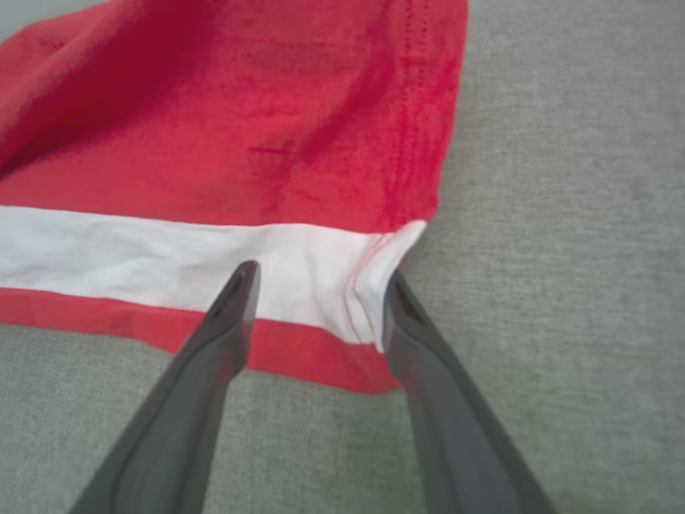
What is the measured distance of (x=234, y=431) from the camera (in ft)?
0.395

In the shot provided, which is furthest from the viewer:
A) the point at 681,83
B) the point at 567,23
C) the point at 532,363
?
the point at 567,23

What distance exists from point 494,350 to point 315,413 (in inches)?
2.39

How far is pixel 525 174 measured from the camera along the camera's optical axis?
0.128 meters

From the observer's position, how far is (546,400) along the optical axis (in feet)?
0.339

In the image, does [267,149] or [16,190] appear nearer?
[267,149]

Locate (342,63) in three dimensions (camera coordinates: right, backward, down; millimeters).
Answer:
(0, -116, -65)

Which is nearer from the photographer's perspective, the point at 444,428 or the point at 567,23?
the point at 444,428

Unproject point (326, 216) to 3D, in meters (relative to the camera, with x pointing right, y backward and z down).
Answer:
(-0.006, -0.125, -0.015)

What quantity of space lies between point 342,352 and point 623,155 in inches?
4.62

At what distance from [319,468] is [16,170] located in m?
0.184

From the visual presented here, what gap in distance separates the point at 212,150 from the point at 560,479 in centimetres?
15.3

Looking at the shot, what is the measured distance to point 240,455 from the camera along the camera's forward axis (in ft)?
0.385

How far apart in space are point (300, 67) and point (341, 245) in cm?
6.3

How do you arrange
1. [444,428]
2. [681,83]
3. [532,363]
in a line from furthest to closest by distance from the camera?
1. [681,83]
2. [532,363]
3. [444,428]

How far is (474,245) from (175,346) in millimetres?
119

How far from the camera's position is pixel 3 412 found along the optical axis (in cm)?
14.8

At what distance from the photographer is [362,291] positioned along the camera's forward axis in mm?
109

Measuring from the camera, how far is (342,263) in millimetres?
120

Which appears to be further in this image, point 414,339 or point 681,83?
point 681,83

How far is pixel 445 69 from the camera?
0.382ft

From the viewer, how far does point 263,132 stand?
124 mm

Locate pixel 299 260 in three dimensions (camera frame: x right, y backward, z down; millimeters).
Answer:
(-16, -125, 1)
